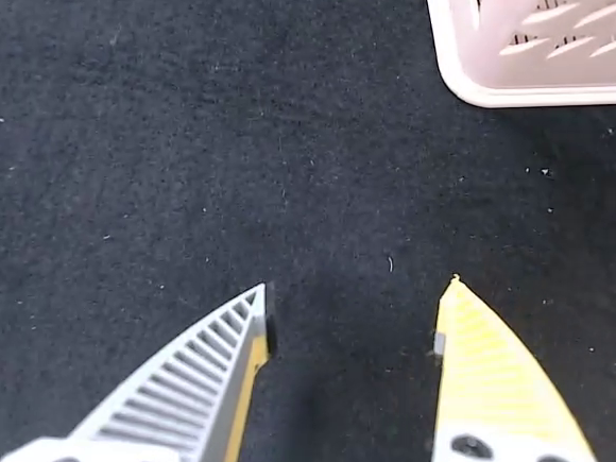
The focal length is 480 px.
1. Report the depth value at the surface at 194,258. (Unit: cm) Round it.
Around 19 cm
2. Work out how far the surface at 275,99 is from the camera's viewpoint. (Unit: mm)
Around 212 mm
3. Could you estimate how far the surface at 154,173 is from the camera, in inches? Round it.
Around 8 in
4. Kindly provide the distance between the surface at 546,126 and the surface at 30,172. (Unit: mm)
Around 217 mm
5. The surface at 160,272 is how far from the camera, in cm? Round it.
Around 18 cm
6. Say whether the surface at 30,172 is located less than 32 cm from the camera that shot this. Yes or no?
Yes
